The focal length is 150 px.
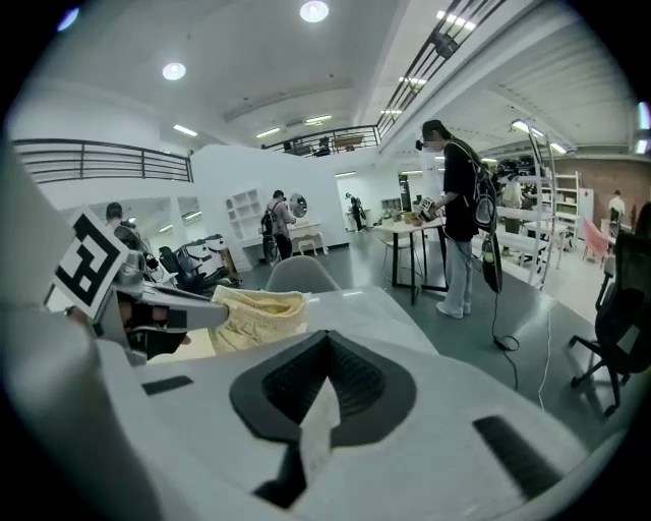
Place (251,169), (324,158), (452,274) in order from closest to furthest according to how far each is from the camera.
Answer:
(452,274), (251,169), (324,158)

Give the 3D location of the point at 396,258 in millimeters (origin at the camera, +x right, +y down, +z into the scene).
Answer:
(774, 52, 1630)

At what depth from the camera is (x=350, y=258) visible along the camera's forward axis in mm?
2983

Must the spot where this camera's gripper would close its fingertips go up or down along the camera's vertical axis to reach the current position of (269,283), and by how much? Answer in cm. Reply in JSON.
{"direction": "down", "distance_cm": 10.3}

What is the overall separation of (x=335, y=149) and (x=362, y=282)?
496.1 cm

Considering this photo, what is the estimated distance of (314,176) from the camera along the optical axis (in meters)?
3.479

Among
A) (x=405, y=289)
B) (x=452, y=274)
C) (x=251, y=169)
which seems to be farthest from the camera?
(x=251, y=169)

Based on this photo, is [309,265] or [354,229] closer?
[309,265]

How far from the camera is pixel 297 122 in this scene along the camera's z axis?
6.065 metres

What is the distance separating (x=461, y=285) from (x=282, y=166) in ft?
13.109

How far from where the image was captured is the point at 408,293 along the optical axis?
1548 millimetres

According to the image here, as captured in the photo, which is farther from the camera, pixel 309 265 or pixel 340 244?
pixel 340 244

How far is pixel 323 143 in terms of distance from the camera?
15.788 feet

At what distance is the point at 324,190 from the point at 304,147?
8.364 ft

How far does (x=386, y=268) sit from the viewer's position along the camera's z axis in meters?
2.311

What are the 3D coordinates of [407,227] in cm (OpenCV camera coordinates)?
(72.2, -24.1, 127.8)

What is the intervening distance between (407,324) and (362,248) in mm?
3238

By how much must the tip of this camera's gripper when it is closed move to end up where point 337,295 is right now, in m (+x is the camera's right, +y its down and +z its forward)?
(0.041, 0.080, 0.379)

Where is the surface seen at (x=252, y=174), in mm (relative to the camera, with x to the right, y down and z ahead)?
(-1842, -1989, 3370)

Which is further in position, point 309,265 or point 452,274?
point 452,274

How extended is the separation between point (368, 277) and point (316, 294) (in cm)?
176.6

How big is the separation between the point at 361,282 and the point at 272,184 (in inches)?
122.36

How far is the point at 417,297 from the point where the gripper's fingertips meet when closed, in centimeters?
170.0

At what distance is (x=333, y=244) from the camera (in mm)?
3908

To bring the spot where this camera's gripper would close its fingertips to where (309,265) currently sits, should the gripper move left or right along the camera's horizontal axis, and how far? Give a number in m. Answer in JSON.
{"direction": "left", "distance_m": 0.081}

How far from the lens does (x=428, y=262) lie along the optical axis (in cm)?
211.5

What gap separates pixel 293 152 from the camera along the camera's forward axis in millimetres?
4698
